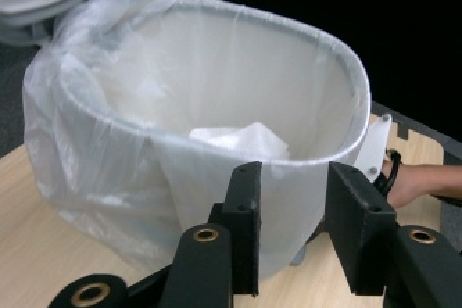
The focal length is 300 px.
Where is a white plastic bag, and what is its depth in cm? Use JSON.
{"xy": [151, 71], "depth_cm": 27.9}
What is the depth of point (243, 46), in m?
0.29
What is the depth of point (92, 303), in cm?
5.3
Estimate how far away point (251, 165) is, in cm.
11.3
